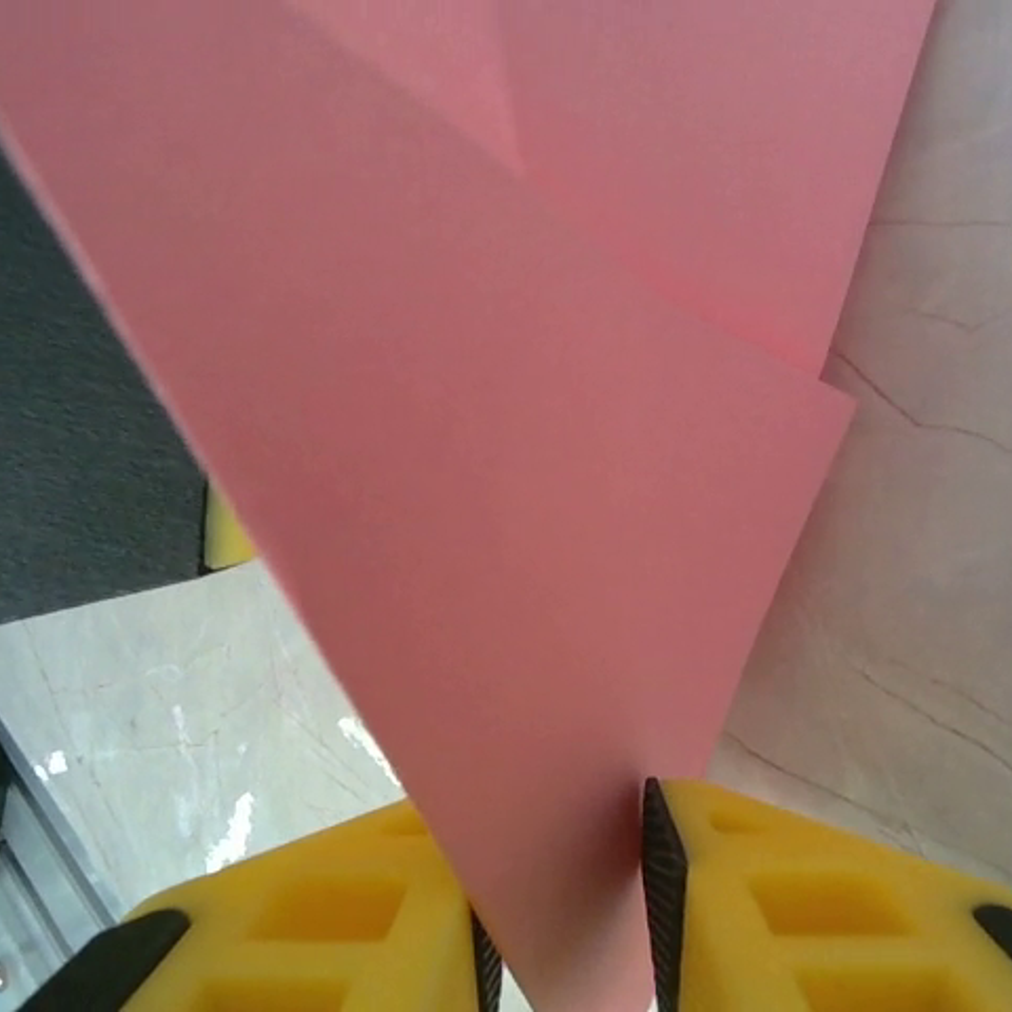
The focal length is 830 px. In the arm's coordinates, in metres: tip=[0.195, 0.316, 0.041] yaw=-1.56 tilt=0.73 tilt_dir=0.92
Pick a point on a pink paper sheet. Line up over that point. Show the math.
Pink paper sheet: at (521, 485)
Where the gripper would land: (574, 821)
Error right in the image ≈ 0.008 m (measured parallel to the ground, though from here the point appears left of the landing spot)
Error up in the image ≈ 0.038 m
Image right, in the arm's axes = (cos(yaw), sin(yaw)) = (cos(-1.56), sin(-1.56)) = (0.011, -1.000)
Image up, in the arm's axes = (-sin(yaw), cos(yaw)) = (1.000, 0.011)
Move = error right × image right + error up × image up = 0.008 × (0.011, -1.000) + 0.038 × (1.000, 0.011) = (0.038, -0.008) m
Goal = tip + move = (0.195, 0.316) + (0.038, -0.008) = (0.233, 0.308) m
Length of the move = √(0.038² + (-0.008)²) = 0.039 m
Lined up before moving (within 0.02 m)? 0.039 ≥ 0.02, so no
